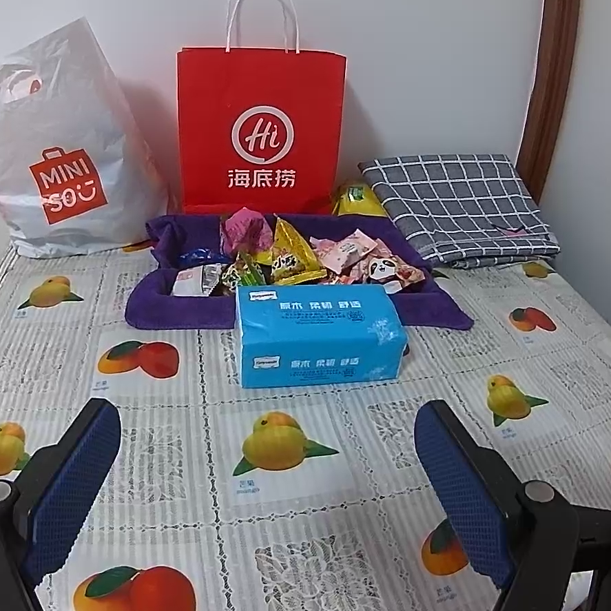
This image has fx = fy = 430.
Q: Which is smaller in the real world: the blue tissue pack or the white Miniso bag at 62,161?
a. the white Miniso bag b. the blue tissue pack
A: b
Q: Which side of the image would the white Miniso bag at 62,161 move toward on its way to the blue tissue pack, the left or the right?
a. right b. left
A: a
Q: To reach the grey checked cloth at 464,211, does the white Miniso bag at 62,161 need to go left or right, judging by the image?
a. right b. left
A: a
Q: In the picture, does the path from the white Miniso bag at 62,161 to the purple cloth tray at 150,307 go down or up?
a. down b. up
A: a
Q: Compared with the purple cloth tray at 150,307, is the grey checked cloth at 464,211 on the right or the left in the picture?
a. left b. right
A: b
